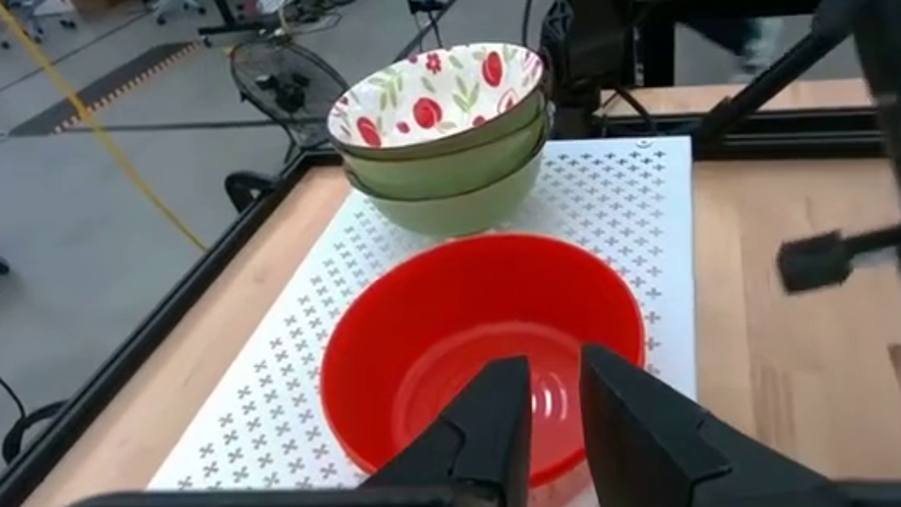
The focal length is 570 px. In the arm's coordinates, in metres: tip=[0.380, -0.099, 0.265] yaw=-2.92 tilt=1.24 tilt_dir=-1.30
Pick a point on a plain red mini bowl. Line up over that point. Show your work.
Plain red mini bowl: at (495, 296)
Where the gripper would land: below the picture
Offset right in the picture ≈ -0.021 m
Offset up in the picture ≈ 0.124 m
Picture right, in the arm's axes = (cos(yaw), sin(yaw)) = (cos(-2.92), sin(-2.92)) = (-0.976, -0.220)
Picture up, in the arm's axes = (-sin(yaw), cos(yaw)) = (0.220, -0.976)
Move = offset right * picture right + offset up * picture up = -0.021 * (-0.976, -0.220) + 0.124 * (0.220, -0.976) = (0.048, -0.116) m
New position = tip + move = (0.380, -0.099) + (0.048, -0.116) = (0.428, -0.215) m
Length of the move = sqrt(0.048^2 + (-0.116)^2) = 0.126 m
Already lined up (within 0.02 m)? 0.126 >= 0.02, so no
